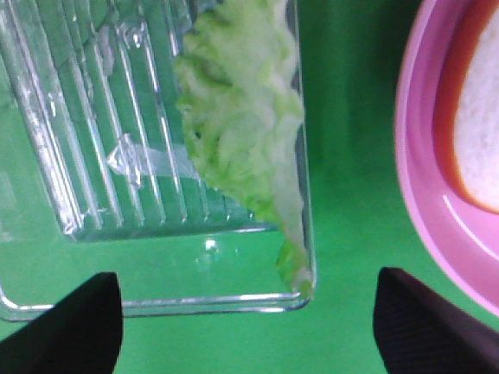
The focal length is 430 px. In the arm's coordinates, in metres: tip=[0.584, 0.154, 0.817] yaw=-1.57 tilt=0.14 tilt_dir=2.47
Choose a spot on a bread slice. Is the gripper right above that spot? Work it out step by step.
Bread slice: at (479, 110)
Spot straight below the gripper: (258, 184)
Gap right in the image ~ 0.076 m
Gap up in the image ~ 0.042 m
Image right, in the arm's axes = (cos(yaw), sin(yaw)) = (cos(-1.57), sin(-1.57)) = (0.001, -1.000)
Image up, in the arm's axes = (-sin(yaw), cos(yaw)) = (1.000, 0.001)
Move = gap right * image right + gap up * image up = 0.076 * (0.001, -1.000) + 0.042 * (1.000, 0.001) = (0.042, -0.076) m
Target = tip + move = (0.584, 0.154) + (0.042, -0.076) = (0.626, 0.078) m
Distance to move = sqrt(0.042**2 + (-0.076)**2) = 0.087 m
Lined up (within 0.02 m)? 0.087 >= 0.02, so no
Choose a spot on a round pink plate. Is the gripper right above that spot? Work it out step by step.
Round pink plate: at (477, 245)
Spot straight below the gripper: (258, 184)
Gap right in the image ~ 0.092 m
Gap up in the image ~ -0.016 m
Image right, in the arm's axes = (cos(yaw), sin(yaw)) = (cos(-1.57), sin(-1.57)) = (0.001, -1.000)
Image up, in the arm's axes = (-sin(yaw), cos(yaw)) = (1.000, 0.001)
Move = gap right * image right + gap up * image up = 0.092 * (0.001, -1.000) + (-0.016) * (1.000, 0.001) = (-0.016, -0.092) m
Target = tip + move = (0.584, 0.154) + (-0.016, -0.092) = (0.568, 0.062) m
Distance to move = sqrt((-0.016)**2 + (-0.092)**2) = 0.093 m
Lined up (within 0.02 m)? 0.093 >= 0.02, so no
